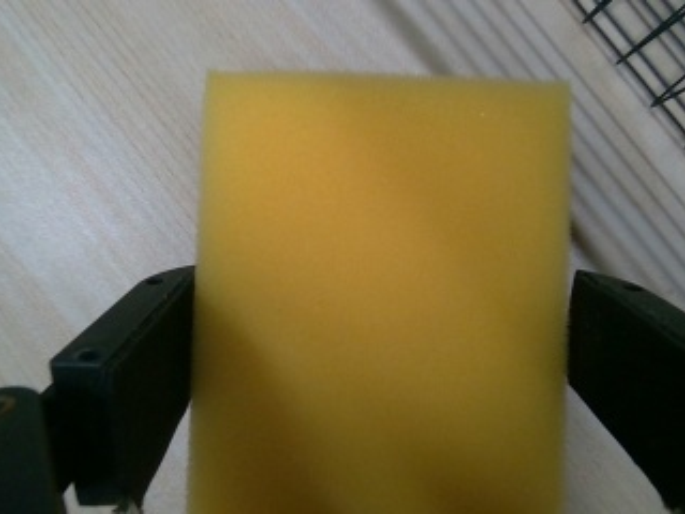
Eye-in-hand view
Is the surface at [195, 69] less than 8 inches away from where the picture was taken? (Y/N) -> Y
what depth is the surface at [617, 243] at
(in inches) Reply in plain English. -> Estimated at 4.6 inches.
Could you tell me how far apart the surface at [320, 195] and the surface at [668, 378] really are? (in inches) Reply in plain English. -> They're about 2.3 inches apart.
